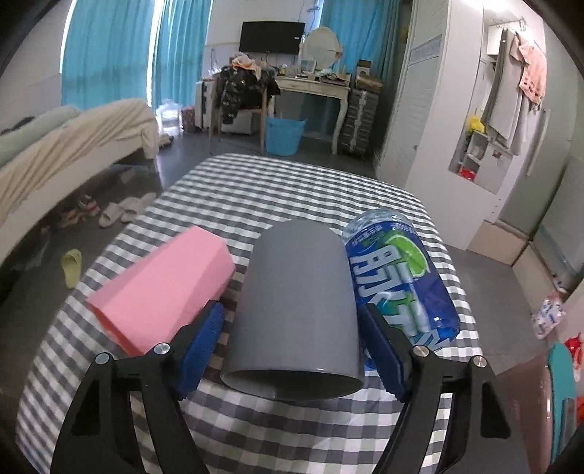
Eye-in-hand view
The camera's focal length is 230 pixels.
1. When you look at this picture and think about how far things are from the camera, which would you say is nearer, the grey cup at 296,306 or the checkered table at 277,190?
The grey cup
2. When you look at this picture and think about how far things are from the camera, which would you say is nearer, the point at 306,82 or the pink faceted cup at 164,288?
The pink faceted cup at 164,288
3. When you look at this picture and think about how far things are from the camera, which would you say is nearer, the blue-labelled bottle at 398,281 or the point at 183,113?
The blue-labelled bottle at 398,281
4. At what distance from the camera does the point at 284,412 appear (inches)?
Approximately 4.4 inches
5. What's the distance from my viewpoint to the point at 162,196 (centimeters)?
Approximately 26.6 centimeters
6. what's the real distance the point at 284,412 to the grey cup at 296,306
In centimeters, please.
Approximately 8.0 centimeters
